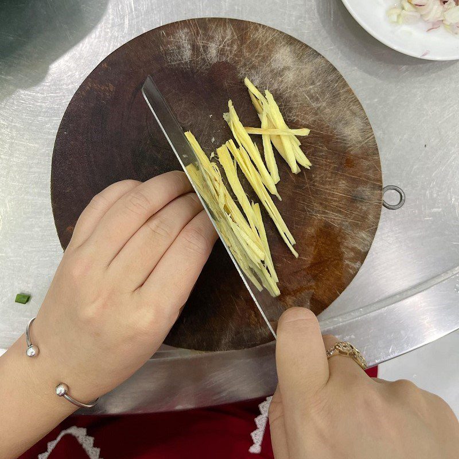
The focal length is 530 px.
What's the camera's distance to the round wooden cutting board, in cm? 41.3 cm.
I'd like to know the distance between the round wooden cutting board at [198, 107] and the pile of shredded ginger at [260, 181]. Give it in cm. 7.6 cm.
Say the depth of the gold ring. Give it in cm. 32.0 cm.
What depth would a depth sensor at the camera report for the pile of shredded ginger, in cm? 40.6 cm.
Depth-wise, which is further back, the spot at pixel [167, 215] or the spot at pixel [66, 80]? The spot at pixel [66, 80].
